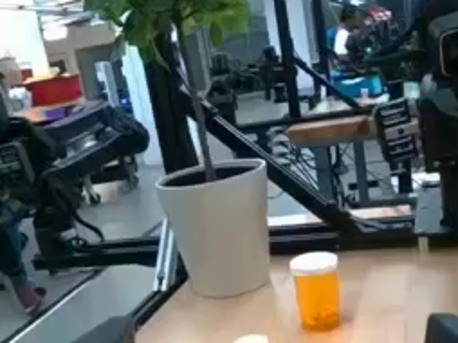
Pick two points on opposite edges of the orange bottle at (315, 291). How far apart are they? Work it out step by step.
Real size ~ 4.0 cm
Edges: (296, 293), (339, 290)
Apparent size = sqrt((339 - 296)**2 + (293 - 290)**2) = 43 px
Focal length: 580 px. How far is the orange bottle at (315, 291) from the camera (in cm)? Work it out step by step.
Distance from the camera = focal length * real size / apparent size = 580 * 4.0 / 43 = 54.0 cm
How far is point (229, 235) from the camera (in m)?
0.651
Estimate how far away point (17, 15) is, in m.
5.587
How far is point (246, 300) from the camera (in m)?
0.628
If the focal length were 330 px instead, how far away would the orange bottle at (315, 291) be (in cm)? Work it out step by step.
Distance from the camera = focal length * real size / apparent size = 330 * 4.0 / 43 = 30.7 cm
